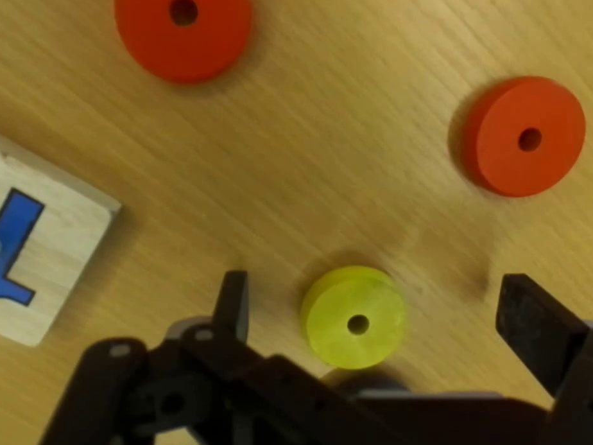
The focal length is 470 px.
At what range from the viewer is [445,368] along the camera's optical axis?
0.18m

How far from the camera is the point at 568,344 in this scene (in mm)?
125

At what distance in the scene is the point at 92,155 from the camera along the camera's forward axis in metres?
0.14

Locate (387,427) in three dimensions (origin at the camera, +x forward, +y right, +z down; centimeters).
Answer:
(7.7, 1.5, 3.3)

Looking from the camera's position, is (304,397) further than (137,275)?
No

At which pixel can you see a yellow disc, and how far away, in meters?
(352, 306), 0.158 meters

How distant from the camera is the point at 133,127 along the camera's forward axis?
0.14 m

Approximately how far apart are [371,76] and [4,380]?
16.1 cm

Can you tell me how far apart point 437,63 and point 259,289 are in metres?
0.09

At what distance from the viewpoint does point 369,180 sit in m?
0.16

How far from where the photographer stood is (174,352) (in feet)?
0.38

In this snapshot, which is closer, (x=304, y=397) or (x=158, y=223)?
(x=304, y=397)

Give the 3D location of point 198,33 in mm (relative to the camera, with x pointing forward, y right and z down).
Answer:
(127, -27, -51)

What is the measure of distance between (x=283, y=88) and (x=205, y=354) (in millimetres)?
82

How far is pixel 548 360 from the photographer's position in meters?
0.13

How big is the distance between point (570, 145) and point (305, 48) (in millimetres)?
88

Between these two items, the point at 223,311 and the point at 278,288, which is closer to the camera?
the point at 223,311

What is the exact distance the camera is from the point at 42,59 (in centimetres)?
13.4
